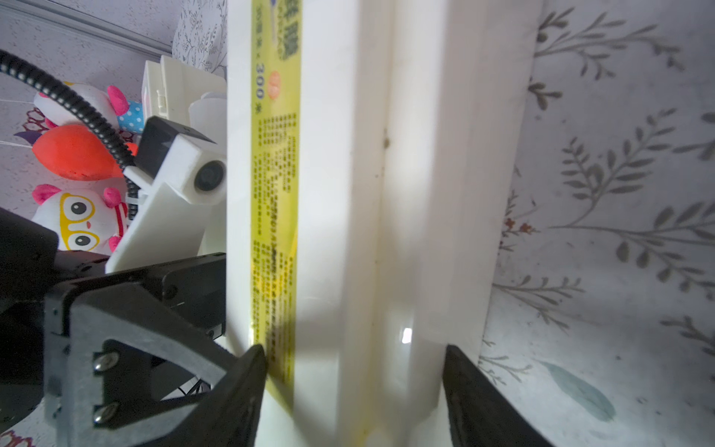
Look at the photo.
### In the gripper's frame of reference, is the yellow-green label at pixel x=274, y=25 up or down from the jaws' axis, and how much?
Up 0.104 m.

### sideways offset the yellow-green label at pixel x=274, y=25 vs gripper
Left 0.027 m.

